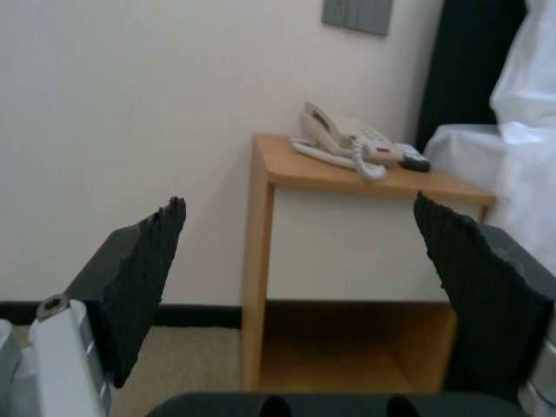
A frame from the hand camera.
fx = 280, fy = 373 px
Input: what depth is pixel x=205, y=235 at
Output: approx. 0.761 m
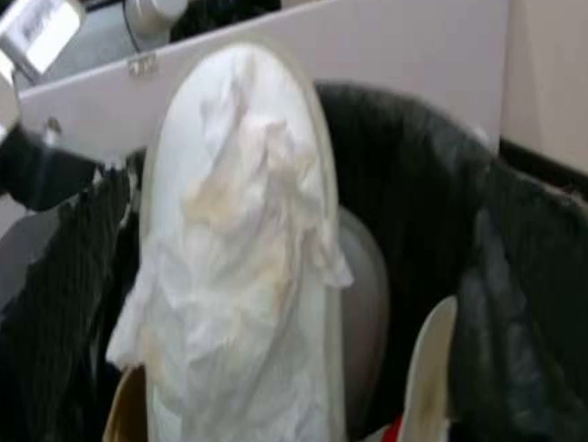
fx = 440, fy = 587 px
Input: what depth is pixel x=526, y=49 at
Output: approx. 1.041 m
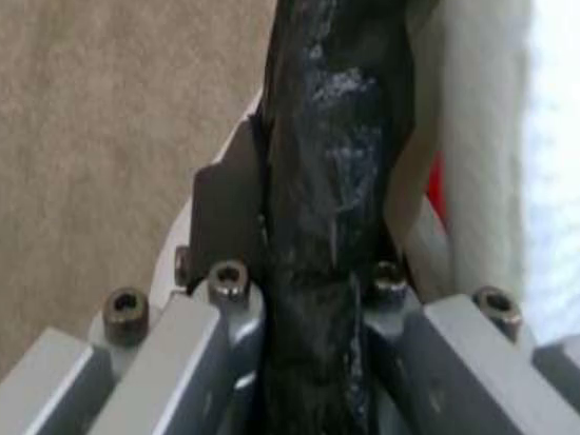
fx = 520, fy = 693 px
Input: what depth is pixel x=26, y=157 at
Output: approx. 0.525 m
